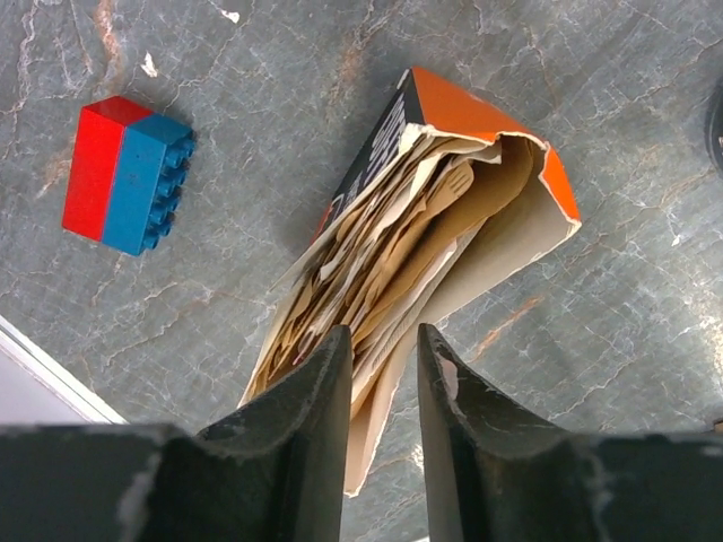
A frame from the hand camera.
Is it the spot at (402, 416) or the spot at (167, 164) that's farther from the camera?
spot at (402, 416)
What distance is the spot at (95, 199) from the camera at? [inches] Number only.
9.3
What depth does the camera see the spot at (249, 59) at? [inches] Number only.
9.2
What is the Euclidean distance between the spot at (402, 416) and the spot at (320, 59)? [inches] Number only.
9.1
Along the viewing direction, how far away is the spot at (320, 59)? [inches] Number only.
9.1
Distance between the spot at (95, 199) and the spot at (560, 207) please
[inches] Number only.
8.3
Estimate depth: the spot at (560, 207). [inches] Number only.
4.8
